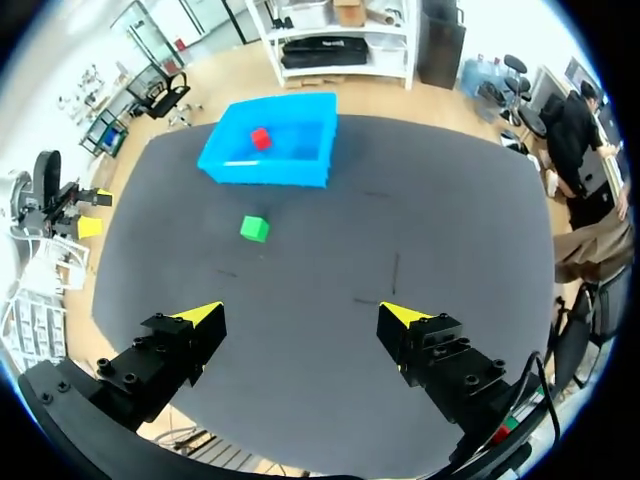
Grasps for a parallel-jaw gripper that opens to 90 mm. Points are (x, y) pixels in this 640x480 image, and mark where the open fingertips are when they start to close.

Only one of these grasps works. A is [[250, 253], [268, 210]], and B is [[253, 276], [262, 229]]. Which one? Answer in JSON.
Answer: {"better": "A", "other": "finger_hits_object"}

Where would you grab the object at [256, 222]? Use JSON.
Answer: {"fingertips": [[251, 253], [260, 209]]}

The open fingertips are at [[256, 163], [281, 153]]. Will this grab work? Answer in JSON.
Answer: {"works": false, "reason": "misses"}

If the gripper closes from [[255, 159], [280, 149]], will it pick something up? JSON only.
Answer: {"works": false, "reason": "misses"}

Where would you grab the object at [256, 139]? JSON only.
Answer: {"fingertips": [[252, 147], [275, 137]]}

